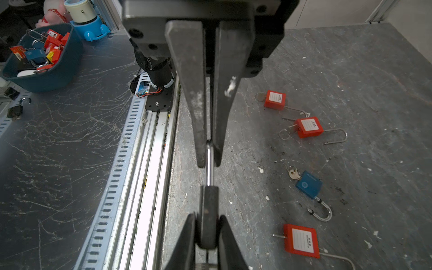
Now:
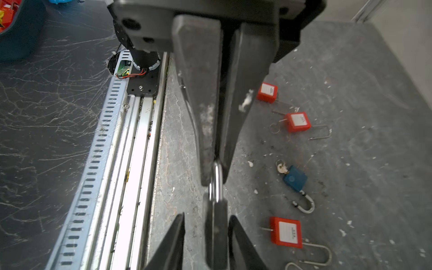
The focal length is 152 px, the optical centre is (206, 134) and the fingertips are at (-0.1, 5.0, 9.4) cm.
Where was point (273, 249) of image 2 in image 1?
[288, 258]
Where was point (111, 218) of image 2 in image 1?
[130, 221]
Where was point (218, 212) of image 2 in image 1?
[208, 195]
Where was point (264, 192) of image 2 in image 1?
[276, 198]
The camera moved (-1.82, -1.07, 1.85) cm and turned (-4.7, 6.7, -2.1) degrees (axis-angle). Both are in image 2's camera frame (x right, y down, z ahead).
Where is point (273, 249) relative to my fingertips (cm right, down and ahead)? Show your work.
Same point in image 1: (288, 258)
Lens distortion: small
Without the rotation = (288, 258) rotated by (4.7, -6.7, 2.1) degrees = (259, 235)
Disparity in x = 259 - 273 = -14 px
Pixels from centre = 259 - 206 = 53 px
Depth = (focal length * move right - pixels from centre * move ahead) / disparity = (152 * (-1.82) - 53 * 1.85) / (-14) = (-276.64 - 98.05) / (-14) = -374.69 / (-14) = 26.8 cm
Right of the camera ~ 11.9 cm
Down from the camera ~ 18.9 cm
Offset = (right, down, depth) - fingertips = (11.9, 18.9, 26.8) - (-0.1, 5.0, 9.4) = (12.0, 13.9, 17.4) cm
Between the fingers? no
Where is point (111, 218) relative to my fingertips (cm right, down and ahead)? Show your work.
Same point in image 1: (130, 221)
Lens distortion: small
Without the rotation = (130, 221) rotated by (4.7, -6.7, 2.1) degrees = (107, 207)
Disparity in y = 207 - 218 = -11 px
Pixels from centre = 207 - 134 = 73 px
Depth = (focal length * move down - pixels from centre * move ahead) / disparity = (152 * (-1.07) - 73 * 1.85) / (-11) = (-162.64 - 135.05) / (-11) = -297.69 / (-11) = 27.1 cm
Right of the camera ~ -17.0 cm
Down from the camera ~ 13.9 cm
Offset = (right, down, depth) - fingertips = (-17.0, 13.9, 27.1) - (-0.1, 5.0, 9.4) = (-16.9, 8.9, 17.7) cm
Between the fingers? no
